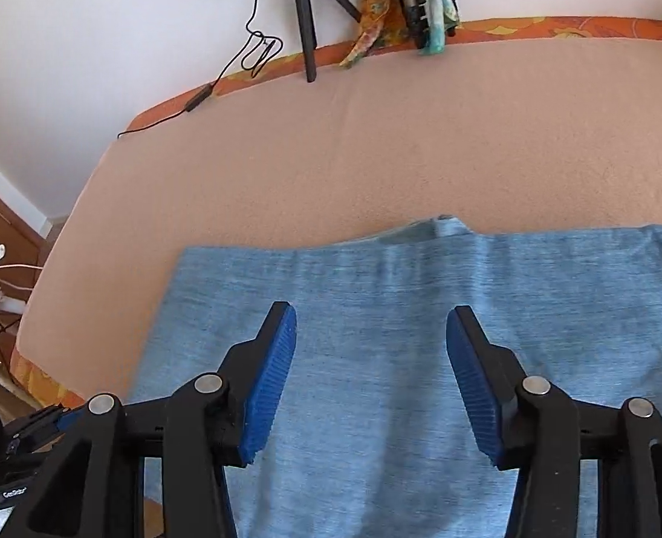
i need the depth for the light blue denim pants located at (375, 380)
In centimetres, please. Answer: 24.5 cm
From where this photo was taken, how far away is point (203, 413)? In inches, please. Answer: 2.8 in
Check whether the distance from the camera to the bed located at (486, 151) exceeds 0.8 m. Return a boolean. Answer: False
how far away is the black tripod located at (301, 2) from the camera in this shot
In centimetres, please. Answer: 42.4 cm
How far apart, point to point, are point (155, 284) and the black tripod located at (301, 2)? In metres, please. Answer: 0.416 m
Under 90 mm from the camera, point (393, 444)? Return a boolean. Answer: False
